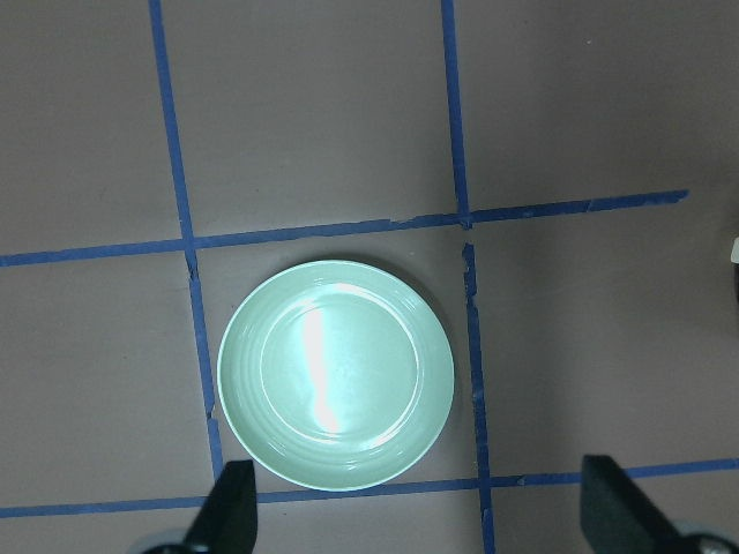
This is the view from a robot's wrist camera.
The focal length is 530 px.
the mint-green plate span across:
209 millimeters.
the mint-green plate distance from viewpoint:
481 millimeters.
